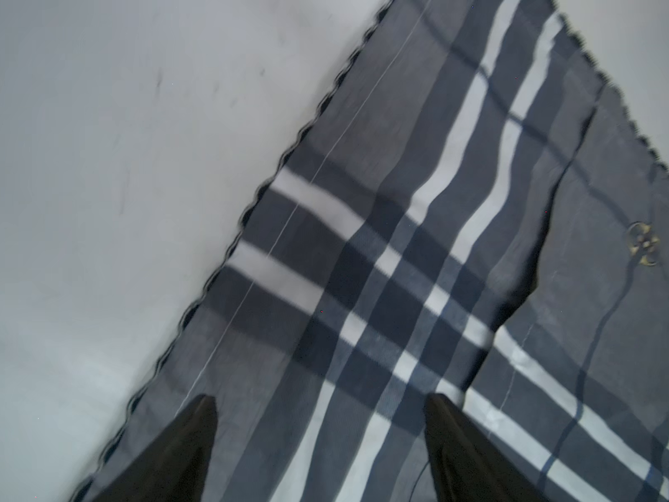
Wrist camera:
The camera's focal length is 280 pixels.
Q: Which of point 110,98 or point 561,466 is the shorter distance from the camera?
A: Point 110,98.
Q: Which of point 645,388 or point 35,221 is the shorter distance from the camera?
A: Point 35,221.
Q: Estimate depth: point 63,186. Measure in millimetres. A rough figure will do. Spell it out.
A: One hundred sixteen millimetres.
Q: What depth does the camera see point 47,116 at in millimetres? A rough figure will do. Spell it out.
A: One hundred fourteen millimetres.
Q: Estimate how far from the lens point 61,434 is. Measure in millimetres. A rough figure will do. Spell it out.
A: One hundred fourteen millimetres.
Q: How far is point 35,221 located from point 561,466 in millimetres? A rough figure will do. Spell it out.
A: Three hundred thirty-nine millimetres.
